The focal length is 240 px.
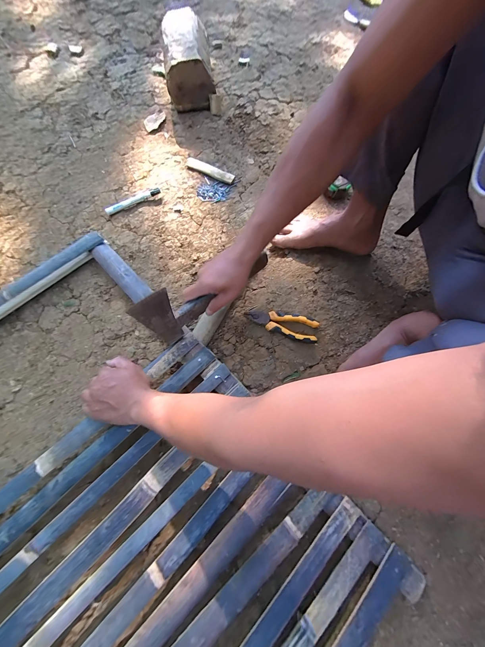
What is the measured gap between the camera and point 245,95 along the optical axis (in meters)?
0.77

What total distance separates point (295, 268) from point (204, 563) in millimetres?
556

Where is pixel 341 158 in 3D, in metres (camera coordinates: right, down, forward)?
(0.133, -0.222, 0.330)

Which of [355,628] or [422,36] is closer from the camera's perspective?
[422,36]

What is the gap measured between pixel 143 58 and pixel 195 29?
25.8cm

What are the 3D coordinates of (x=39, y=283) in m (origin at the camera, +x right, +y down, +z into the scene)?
(-0.437, -0.086, 0.528)

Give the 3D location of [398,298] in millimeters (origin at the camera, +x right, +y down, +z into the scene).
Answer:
(360, -58, 564)

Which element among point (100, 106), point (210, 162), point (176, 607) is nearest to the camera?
point (176, 607)

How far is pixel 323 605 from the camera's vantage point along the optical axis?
1.199 feet

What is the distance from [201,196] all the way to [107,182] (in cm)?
26.5

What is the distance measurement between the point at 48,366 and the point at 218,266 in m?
0.41

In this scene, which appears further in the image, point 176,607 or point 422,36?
point 176,607

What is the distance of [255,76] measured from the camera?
0.83 metres

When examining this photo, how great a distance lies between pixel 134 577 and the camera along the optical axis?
0.40 meters

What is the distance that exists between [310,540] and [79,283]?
674mm

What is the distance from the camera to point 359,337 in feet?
1.73

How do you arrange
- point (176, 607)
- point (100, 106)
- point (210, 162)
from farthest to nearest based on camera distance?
1. point (100, 106)
2. point (210, 162)
3. point (176, 607)

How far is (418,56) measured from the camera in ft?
0.84

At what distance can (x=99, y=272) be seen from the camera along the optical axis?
57.1 centimetres

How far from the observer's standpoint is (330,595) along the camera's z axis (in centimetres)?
36.9

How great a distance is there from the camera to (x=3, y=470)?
444 mm

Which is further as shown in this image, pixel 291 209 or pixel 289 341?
pixel 289 341

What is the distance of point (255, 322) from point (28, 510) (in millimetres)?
486
